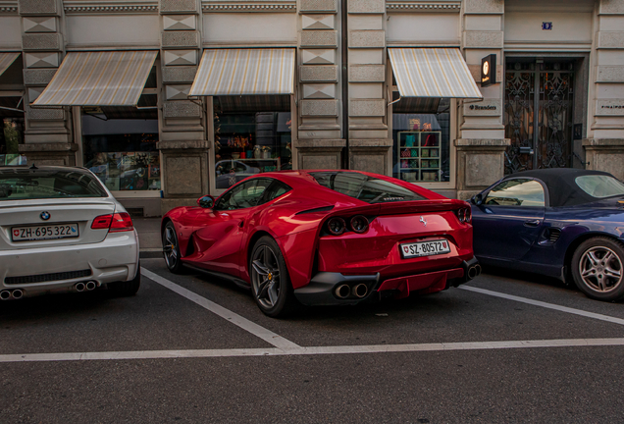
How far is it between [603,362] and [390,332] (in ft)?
4.85

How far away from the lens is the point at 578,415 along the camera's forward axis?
269 centimetres

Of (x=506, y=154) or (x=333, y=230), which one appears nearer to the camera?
(x=333, y=230)

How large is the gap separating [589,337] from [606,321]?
57 centimetres

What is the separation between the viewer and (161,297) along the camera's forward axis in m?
5.39

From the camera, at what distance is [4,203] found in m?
4.42

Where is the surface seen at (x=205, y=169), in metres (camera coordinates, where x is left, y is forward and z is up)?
(2.52, 12.40, 1.01)

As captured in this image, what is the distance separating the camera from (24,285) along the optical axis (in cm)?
429

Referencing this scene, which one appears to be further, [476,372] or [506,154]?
[506,154]

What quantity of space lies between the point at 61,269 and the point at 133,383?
1680mm

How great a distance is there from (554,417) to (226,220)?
11.7 ft

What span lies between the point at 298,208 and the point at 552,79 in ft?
37.8

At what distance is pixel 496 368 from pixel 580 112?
11.8 m

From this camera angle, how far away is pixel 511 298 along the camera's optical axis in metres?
5.24

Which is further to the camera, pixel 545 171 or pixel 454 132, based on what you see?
pixel 454 132

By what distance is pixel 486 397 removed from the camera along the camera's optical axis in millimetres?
2936

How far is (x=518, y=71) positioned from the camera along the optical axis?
13227 millimetres

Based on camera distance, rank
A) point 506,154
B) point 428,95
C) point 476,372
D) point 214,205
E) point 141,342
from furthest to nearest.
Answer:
1. point 506,154
2. point 428,95
3. point 214,205
4. point 141,342
5. point 476,372

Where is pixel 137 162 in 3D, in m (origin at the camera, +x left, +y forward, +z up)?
(4.32, 13.00, 1.23)

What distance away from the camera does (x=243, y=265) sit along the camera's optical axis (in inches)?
195

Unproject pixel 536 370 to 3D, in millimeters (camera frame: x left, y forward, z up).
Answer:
(-1415, 3309, -1000)

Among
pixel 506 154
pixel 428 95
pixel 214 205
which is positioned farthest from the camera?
pixel 506 154

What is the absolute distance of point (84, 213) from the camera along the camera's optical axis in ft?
14.9
